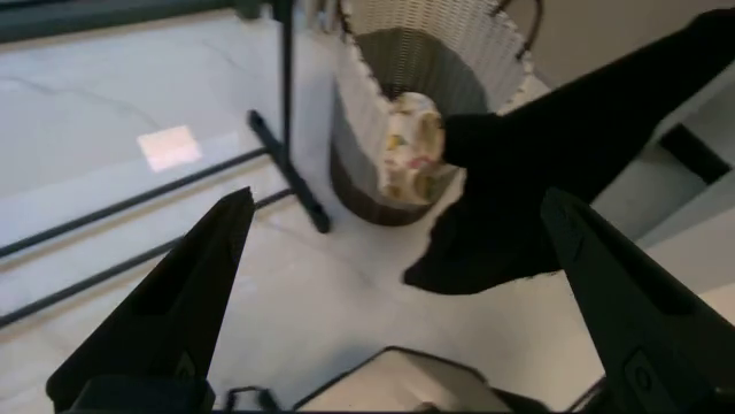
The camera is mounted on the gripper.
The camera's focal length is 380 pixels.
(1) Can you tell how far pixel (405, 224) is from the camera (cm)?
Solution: 97.0 centimeters
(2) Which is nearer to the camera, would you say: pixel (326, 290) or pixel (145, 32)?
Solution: pixel (326, 290)
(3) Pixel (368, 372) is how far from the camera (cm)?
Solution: 53.9 centimeters
